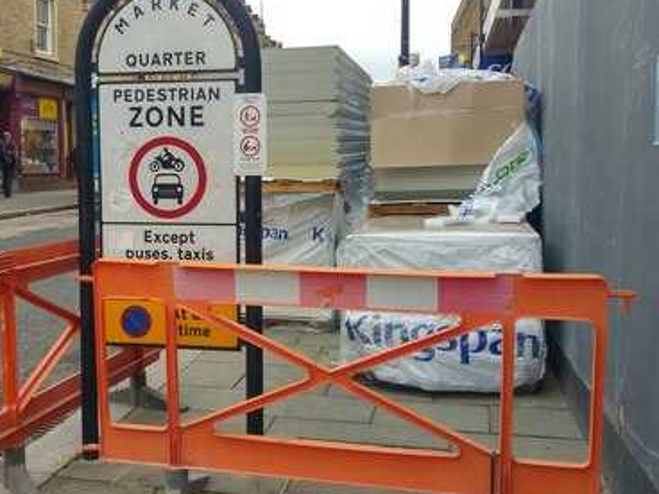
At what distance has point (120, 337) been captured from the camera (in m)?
4.40

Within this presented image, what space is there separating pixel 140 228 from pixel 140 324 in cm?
53

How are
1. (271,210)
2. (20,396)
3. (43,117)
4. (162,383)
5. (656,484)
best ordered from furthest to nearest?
(43,117) > (271,210) > (162,383) > (20,396) > (656,484)

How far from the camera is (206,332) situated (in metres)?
4.40

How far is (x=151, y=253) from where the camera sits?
13.9ft

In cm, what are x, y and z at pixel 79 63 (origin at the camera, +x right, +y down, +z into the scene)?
(-121, -89, 402)

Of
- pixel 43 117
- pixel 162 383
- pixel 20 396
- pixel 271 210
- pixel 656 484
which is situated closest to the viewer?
pixel 656 484

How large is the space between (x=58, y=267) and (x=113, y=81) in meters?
1.06

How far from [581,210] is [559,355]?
3.62ft

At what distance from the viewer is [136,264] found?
3.47m

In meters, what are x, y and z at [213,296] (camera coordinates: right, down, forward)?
(-0.47, 0.20, 3.39)

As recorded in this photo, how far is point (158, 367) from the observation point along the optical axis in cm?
610

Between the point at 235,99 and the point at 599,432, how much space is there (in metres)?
2.17

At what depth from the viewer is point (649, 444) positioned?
331 cm

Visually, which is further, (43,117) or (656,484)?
(43,117)

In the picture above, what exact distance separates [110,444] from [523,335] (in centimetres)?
279

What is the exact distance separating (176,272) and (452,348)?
2529mm

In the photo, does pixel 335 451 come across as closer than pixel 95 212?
Yes

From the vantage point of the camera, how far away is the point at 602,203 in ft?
14.4

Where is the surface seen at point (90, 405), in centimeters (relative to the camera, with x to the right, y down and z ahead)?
(-116, 77, 405)

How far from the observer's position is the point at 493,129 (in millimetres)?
7261

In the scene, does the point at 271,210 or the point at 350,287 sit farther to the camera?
the point at 271,210

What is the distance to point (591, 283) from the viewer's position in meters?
3.05
